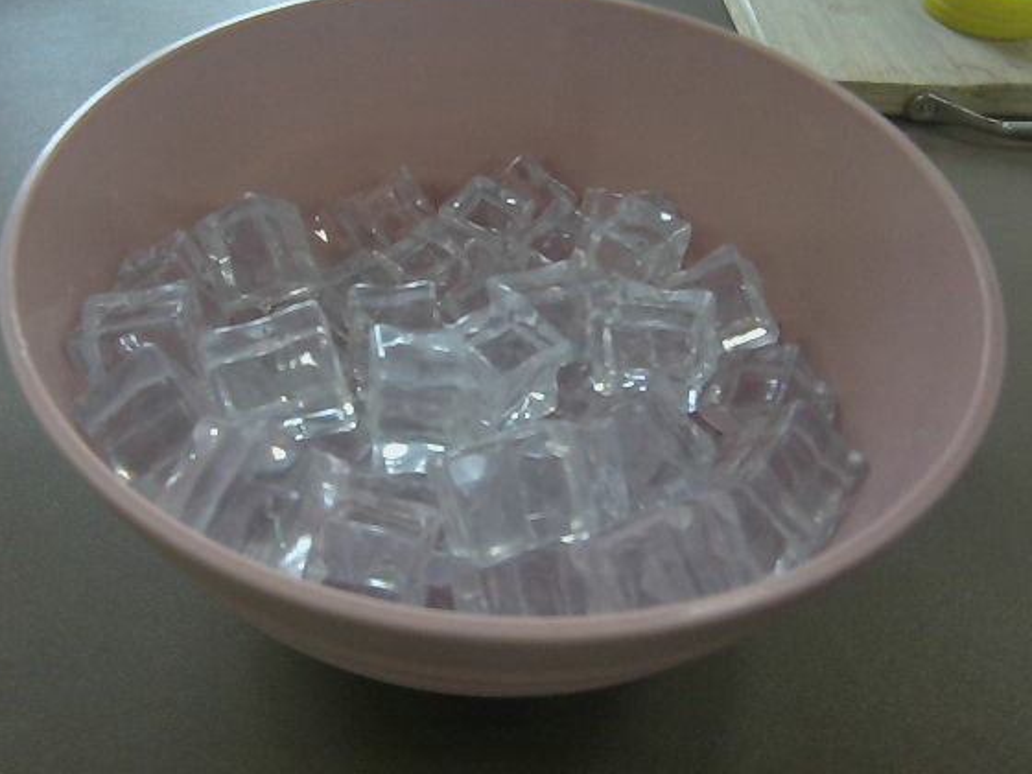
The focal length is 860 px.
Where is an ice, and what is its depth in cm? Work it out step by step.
Pixel: (271, 367)
Edge pixels: (219, 398), (339, 361)
Size in the image = sqrt((339 - 219)^2 + (398 - 361)^2) = 126 px
Real size: about 2.8 cm
Depth = focal length * real size / size in the image = 860 * 2.8 / 126 = 19.1 cm
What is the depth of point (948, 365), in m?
0.170
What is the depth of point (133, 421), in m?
0.168
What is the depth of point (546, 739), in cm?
19.9
